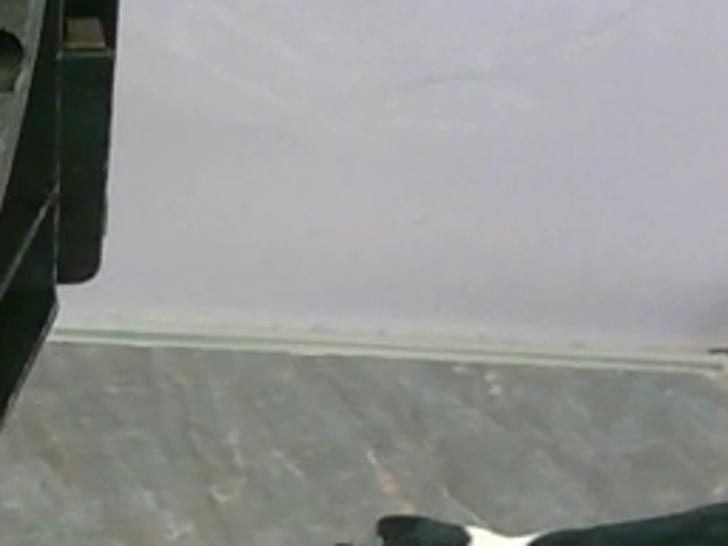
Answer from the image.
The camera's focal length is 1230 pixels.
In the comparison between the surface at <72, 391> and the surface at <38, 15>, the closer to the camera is the surface at <38, 15>.
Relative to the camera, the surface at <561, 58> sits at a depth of 791 millimetres.
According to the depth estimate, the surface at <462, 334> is 849 millimetres from the camera.
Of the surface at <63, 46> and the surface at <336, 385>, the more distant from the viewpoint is the surface at <336, 385>.
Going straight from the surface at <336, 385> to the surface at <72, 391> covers 163 millimetres.
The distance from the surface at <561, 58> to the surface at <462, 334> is 181 millimetres.
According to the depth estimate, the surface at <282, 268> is 828 millimetres from the camera.
